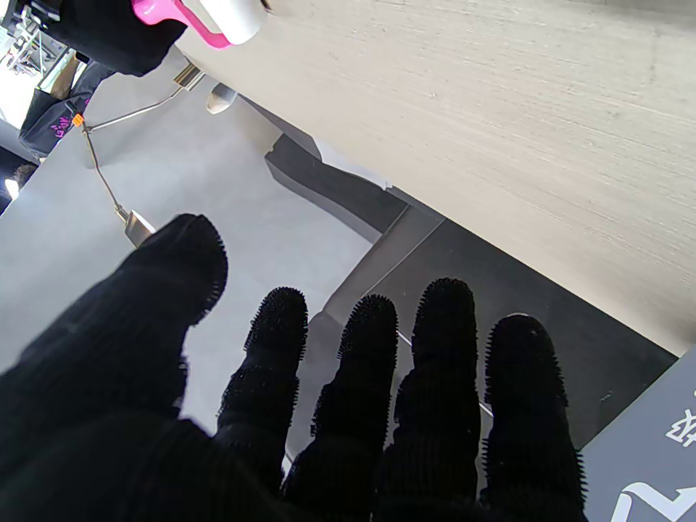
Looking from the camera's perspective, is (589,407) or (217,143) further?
(217,143)

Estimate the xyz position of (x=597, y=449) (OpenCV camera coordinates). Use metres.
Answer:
(0.163, 0.124, 0.271)

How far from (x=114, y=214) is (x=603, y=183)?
916mm

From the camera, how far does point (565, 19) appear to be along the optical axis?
0.172m

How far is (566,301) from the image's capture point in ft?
1.595

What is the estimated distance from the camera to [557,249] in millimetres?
360

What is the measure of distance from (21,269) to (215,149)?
1.850ft

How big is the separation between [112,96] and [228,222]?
1.459 feet

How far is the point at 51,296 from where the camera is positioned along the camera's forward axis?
84.0 centimetres

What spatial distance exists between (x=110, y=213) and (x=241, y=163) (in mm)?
332

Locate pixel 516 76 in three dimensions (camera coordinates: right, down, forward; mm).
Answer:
(87, -96, 218)

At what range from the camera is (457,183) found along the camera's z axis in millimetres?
388

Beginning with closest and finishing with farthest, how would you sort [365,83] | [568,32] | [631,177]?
[568,32] → [631,177] → [365,83]

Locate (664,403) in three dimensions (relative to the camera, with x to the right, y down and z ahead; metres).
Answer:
(0.195, 0.088, 0.258)

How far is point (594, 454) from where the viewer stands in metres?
0.271

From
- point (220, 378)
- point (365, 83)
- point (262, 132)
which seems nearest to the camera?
point (365, 83)

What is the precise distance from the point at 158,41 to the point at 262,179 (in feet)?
1.454

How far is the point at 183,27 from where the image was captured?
0.387 m

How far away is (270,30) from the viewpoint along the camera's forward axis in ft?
1.285

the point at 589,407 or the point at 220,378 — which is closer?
the point at 589,407

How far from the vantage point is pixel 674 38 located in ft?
0.488

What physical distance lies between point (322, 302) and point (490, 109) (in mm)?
397

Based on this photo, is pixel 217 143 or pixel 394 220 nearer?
pixel 394 220
